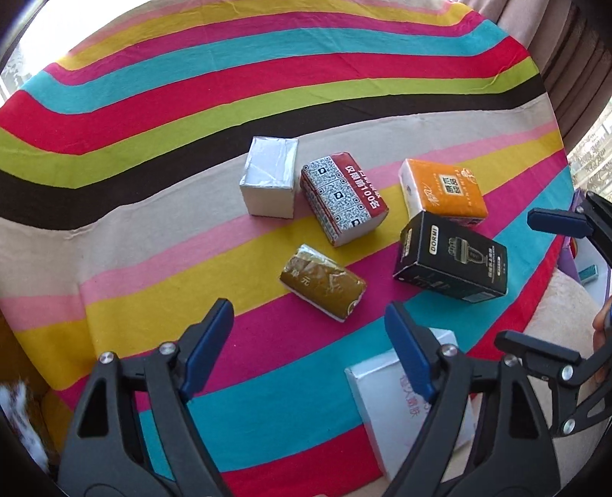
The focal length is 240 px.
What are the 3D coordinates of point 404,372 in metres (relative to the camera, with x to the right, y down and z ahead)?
(0.051, 0.070, 0.104)

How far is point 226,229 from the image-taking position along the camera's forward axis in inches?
6.57

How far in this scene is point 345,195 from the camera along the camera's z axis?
0.149 meters

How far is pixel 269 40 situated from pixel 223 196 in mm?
261

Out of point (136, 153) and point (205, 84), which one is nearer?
point (136, 153)

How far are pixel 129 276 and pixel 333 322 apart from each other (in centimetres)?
15.9

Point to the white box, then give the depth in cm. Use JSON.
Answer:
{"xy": [405, 401], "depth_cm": 9.8}

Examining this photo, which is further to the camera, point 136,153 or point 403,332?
point 136,153

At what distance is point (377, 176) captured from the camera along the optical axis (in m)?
0.193

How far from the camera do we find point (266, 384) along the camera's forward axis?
129 mm

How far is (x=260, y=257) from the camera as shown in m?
0.161

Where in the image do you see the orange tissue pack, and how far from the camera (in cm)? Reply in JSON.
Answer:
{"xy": [441, 191], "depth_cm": 15.7}

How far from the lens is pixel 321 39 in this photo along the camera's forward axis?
0.263 m

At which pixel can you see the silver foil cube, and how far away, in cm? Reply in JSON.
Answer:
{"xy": [269, 176], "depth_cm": 13.9}

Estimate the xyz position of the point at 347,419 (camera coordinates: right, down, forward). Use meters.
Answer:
(0.026, 0.117, 0.121)

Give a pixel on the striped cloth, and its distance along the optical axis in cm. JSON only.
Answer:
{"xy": [191, 184], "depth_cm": 18.1}

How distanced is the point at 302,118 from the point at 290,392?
240 millimetres

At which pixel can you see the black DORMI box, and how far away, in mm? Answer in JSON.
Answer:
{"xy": [453, 260], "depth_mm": 125}

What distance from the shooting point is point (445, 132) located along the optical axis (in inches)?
9.07

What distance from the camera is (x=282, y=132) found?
0.208m

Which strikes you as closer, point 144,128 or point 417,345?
point 417,345

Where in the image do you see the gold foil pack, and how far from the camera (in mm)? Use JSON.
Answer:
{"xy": [323, 283], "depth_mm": 129}

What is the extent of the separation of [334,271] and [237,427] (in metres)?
0.124
